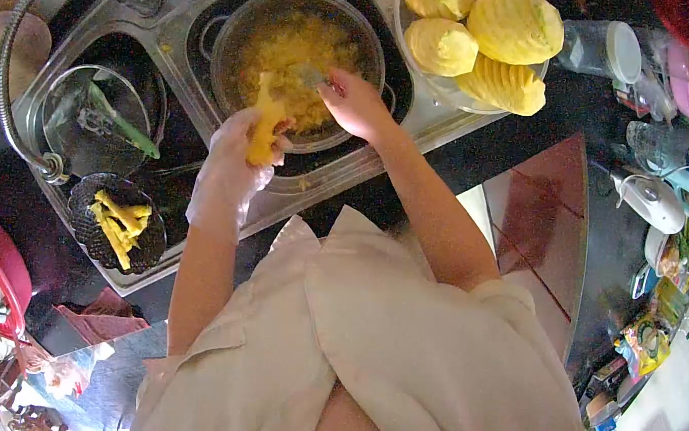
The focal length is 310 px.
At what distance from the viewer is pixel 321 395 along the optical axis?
0.190 metres

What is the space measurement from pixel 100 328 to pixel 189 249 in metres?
0.502

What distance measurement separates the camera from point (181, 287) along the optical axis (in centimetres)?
34.5

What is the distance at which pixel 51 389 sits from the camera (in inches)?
30.98

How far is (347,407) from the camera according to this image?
184 mm

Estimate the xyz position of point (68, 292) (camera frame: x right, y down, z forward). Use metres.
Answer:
(-0.649, 0.187, 0.512)

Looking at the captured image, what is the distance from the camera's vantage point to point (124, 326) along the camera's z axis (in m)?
0.554

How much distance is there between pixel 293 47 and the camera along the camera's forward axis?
465 mm

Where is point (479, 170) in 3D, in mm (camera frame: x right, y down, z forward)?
(216, -71, 462)

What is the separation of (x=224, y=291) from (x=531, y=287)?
3.056ft

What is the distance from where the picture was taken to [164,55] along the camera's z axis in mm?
356

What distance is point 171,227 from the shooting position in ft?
1.561

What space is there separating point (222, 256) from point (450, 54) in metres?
0.351

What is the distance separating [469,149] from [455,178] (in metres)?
0.050

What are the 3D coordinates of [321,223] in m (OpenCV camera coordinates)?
(-0.035, 0.013, 0.477)

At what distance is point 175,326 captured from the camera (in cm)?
33.6
